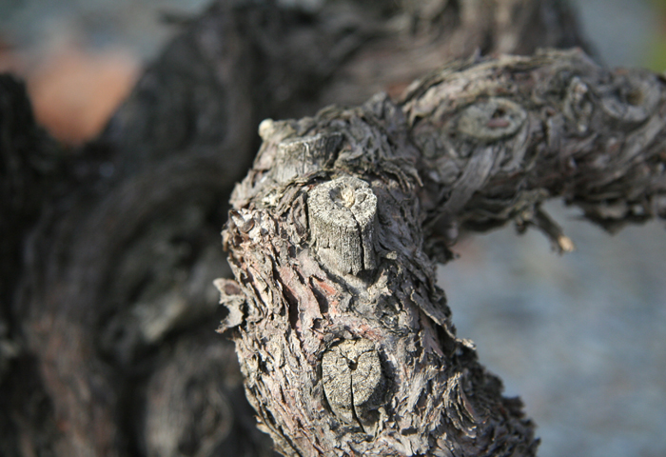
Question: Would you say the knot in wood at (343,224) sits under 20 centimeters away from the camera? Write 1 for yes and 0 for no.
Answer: 1

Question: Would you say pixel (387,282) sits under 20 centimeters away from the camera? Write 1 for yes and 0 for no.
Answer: 1

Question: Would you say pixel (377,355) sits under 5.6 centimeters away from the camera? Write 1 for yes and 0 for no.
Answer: 0

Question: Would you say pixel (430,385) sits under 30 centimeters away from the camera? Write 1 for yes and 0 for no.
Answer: 1

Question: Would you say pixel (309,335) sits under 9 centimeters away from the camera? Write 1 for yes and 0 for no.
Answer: 0

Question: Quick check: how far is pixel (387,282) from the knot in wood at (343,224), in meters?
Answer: approx 0.014 meters

